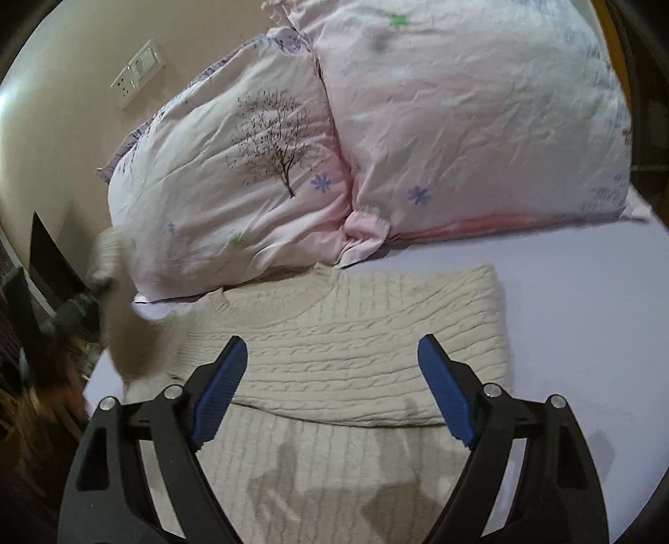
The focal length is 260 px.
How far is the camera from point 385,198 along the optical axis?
28.2 centimetres

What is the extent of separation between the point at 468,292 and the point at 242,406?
0.819ft

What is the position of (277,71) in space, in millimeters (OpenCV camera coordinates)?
(-70, -252, 244)

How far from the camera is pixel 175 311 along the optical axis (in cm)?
41.6

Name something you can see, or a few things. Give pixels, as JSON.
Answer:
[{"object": "wall socket", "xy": [138, 73]}, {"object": "cream cable-knit sweater", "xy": [346, 347]}, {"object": "lilac bedsheet", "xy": [586, 317]}]

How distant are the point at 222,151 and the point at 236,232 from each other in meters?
0.11

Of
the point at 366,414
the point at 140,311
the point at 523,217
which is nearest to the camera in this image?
the point at 366,414

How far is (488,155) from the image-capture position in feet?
0.67

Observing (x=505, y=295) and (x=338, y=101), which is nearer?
(x=505, y=295)

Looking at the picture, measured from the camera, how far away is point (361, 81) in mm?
218

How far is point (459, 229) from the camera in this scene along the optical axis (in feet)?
0.94

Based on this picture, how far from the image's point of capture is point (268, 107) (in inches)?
10.29

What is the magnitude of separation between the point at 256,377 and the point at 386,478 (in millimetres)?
166

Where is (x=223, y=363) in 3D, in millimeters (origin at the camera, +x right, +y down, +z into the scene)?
(-42, 35, 89)

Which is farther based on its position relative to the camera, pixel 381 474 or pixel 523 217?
pixel 523 217

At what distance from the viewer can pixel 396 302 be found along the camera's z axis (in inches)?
10.01

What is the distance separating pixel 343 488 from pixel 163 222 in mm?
405

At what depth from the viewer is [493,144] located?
194 mm
